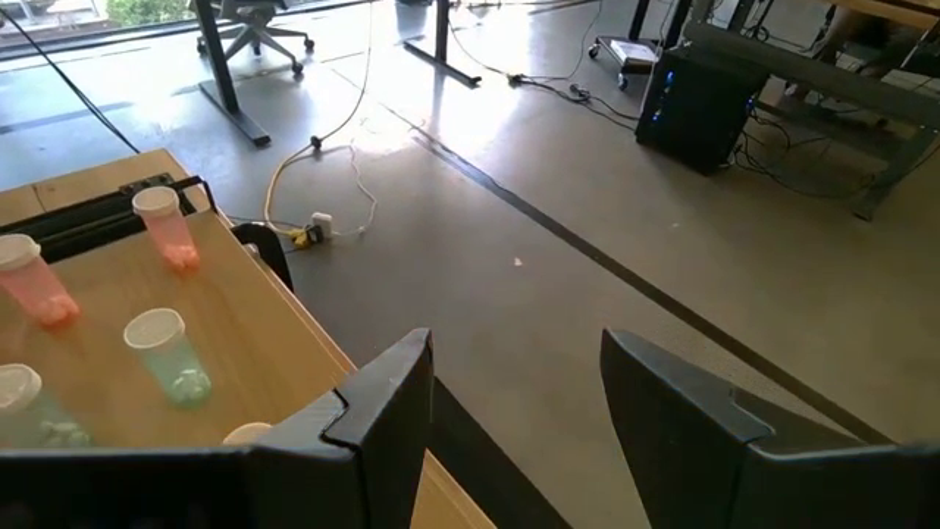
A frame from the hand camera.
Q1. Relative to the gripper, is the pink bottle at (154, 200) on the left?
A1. Yes.

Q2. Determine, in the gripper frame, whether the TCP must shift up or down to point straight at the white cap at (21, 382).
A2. To aim directly at the white cap at (21, 382), the end effector must shift, in its own frame, down.

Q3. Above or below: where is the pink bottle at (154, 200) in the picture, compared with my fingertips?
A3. In the picture, the pink bottle at (154, 200) is above the fingertips.

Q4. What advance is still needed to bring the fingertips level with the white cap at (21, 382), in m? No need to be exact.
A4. The forward offset of the white cap at (21, 382) from the gripper's fingertips along the gripper's axis is 0.09 meters.

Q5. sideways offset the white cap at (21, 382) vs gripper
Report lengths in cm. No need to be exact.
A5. The lateral offset of the white cap at (21, 382) from the gripper fingertips is 22 centimeters to the left.

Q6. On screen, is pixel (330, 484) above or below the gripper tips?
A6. In the image, pixel (330, 484) is below the gripper tips.

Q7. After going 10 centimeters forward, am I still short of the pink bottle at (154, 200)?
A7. Yes.

